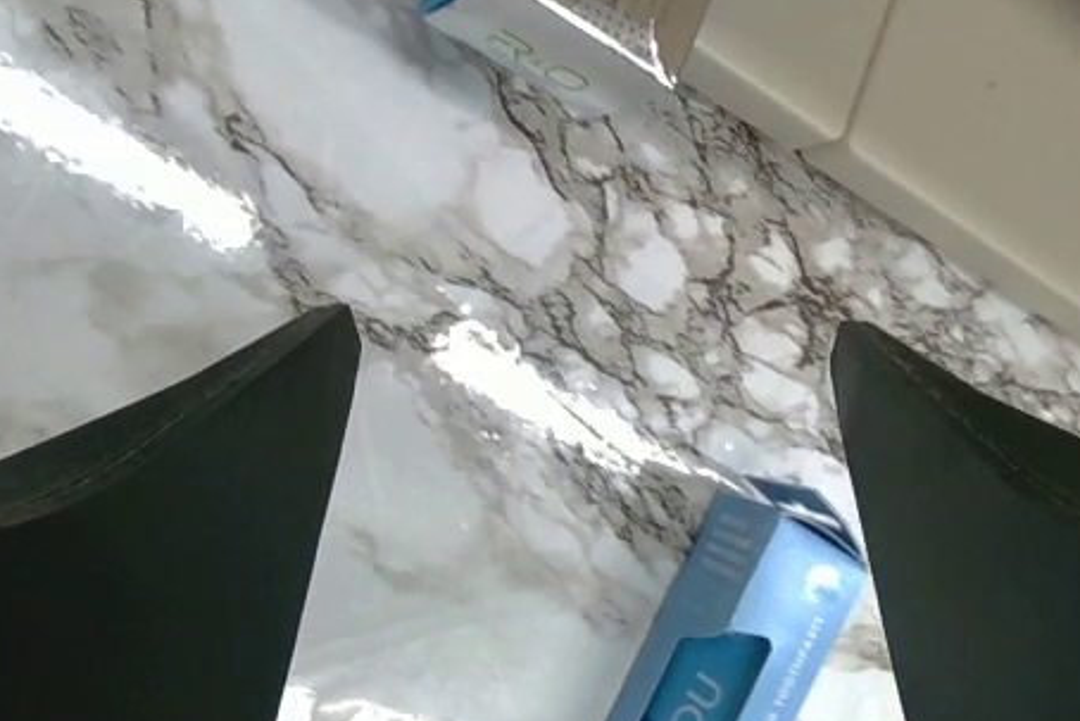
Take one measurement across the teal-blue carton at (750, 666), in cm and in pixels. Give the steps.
Physical size ≈ 4.7 cm
Endpoints: (655, 620), (804, 693)
Size in pixels = √((804 − 655)² + (693 − 620)²) = 166 px
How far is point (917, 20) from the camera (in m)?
0.292
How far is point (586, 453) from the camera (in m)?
0.264
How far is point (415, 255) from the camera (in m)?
0.242
